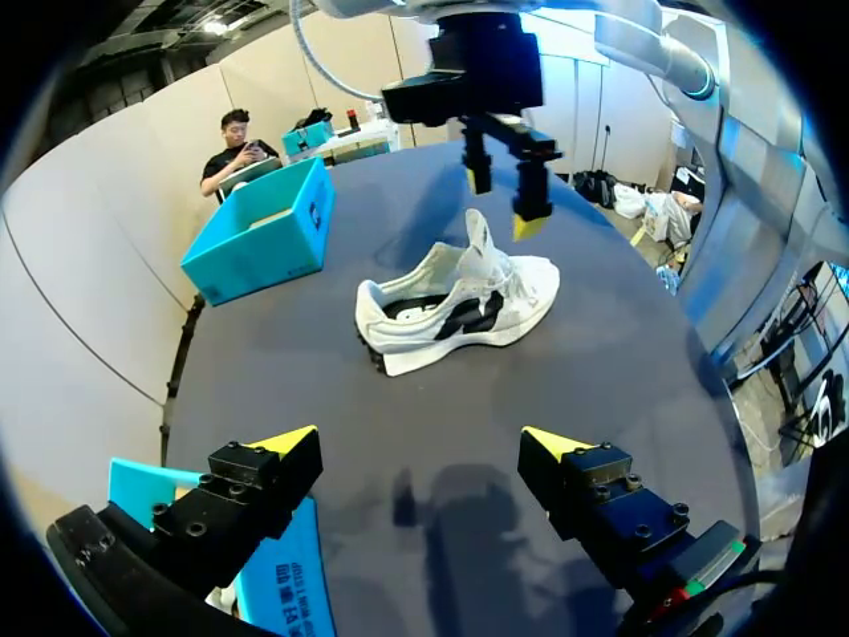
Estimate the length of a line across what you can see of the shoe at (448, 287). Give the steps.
Actual span ≈ 13.8 cm
Edge pixels: (426, 255), (488, 345)
Span in pixels = sqrt((488 - 426)^2 + (345 - 255)^2) = 109 px
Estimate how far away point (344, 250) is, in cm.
55.4
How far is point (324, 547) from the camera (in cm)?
23.3
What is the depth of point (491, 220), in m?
0.546
